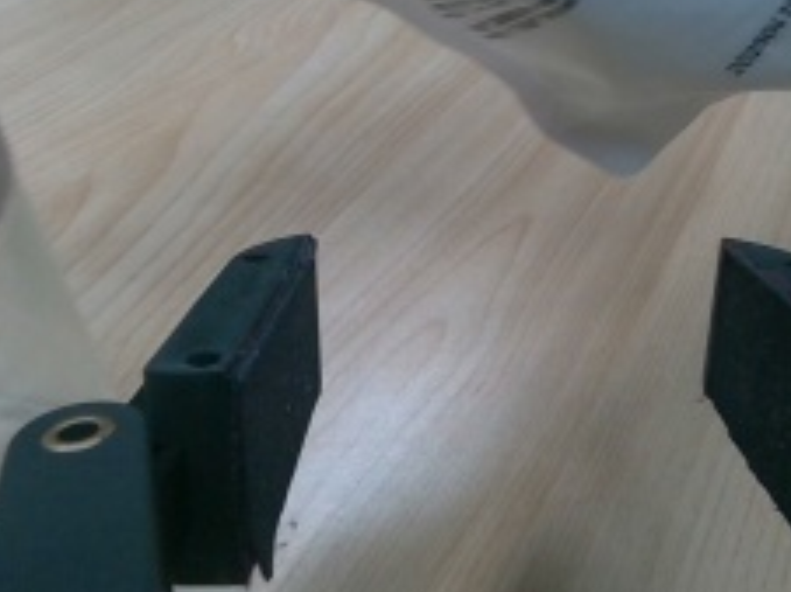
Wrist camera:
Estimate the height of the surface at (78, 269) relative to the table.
0 mm

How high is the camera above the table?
139 mm

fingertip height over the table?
59 mm

